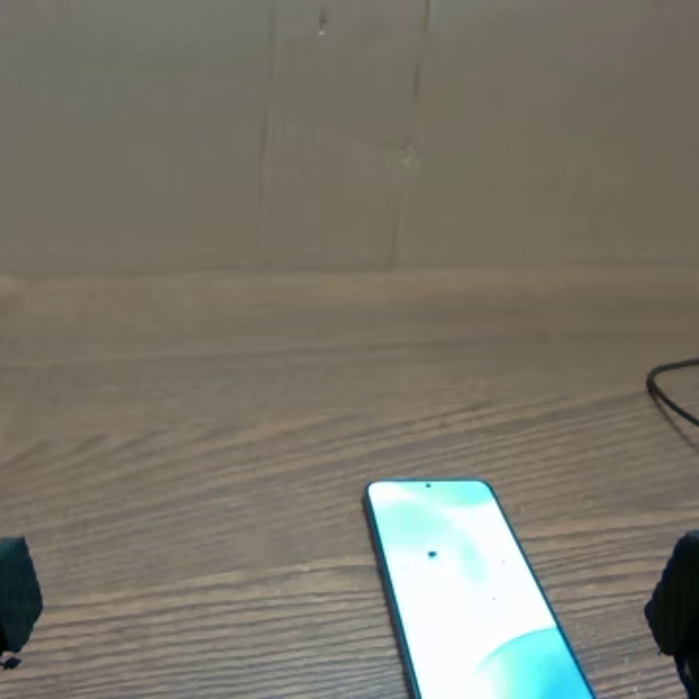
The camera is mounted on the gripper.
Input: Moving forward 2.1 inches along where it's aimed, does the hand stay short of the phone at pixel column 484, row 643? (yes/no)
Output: Yes.
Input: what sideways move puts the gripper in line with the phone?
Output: Right 2.9 inches.
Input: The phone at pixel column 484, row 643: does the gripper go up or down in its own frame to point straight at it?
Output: Down.
